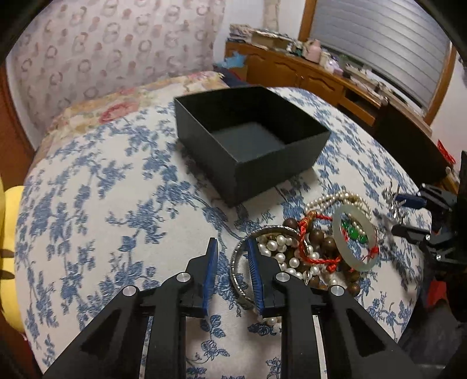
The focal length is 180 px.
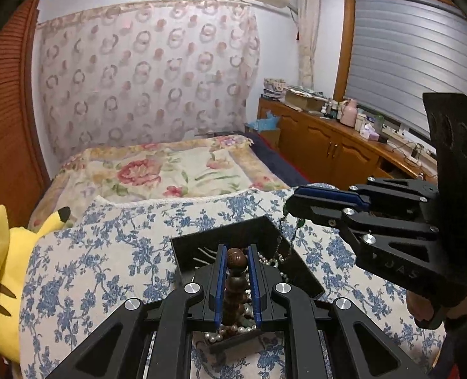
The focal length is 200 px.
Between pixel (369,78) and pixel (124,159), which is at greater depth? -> pixel (369,78)
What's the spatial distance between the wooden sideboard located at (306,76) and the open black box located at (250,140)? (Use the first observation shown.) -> 1.407 meters
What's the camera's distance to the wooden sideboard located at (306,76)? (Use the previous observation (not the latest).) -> 1.118 meters
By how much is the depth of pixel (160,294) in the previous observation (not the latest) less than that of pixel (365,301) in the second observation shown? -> 0.137 meters
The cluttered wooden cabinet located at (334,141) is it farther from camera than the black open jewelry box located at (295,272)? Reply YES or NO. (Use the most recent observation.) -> YES
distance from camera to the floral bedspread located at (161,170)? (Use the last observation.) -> 1.005 meters
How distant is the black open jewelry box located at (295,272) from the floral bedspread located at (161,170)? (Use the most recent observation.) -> 0.942 meters
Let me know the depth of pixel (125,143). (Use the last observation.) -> 1.772 meters
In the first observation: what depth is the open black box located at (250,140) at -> 0.225 meters
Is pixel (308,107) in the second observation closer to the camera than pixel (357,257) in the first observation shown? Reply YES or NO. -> NO
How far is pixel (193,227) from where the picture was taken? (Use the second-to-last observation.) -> 0.149 meters
